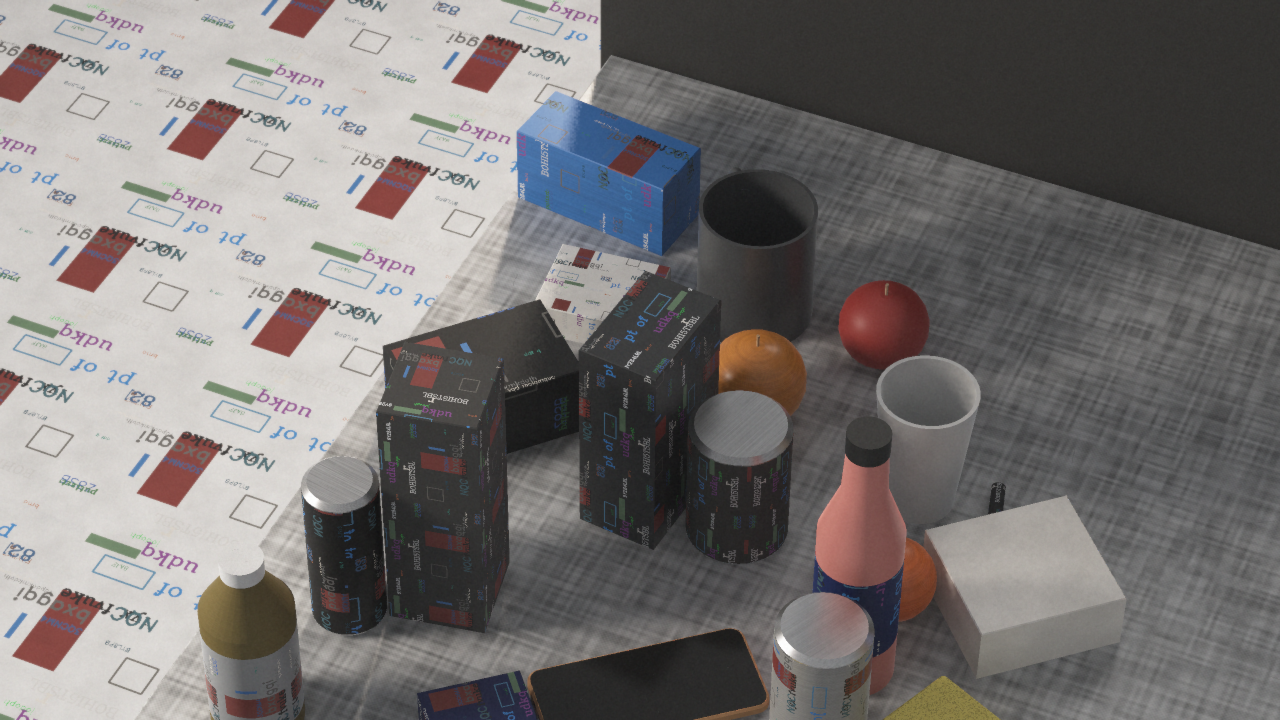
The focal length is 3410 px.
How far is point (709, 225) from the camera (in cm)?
259.9
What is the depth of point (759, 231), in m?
2.63
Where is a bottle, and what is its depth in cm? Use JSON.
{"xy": [865, 540], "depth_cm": 224.9}
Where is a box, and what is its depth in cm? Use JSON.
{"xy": [608, 173], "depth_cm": 264.5}
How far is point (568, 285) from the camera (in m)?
2.60
